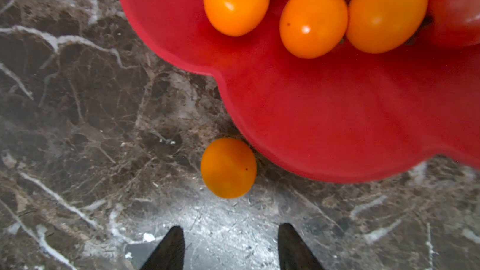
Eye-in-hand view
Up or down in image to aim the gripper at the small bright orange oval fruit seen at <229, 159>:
Up.
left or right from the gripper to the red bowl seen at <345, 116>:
Right.
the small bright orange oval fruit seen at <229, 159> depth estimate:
0.11 meters.
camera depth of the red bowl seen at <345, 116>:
0.09 meters.
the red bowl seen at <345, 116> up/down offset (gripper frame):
0.05 meters up.
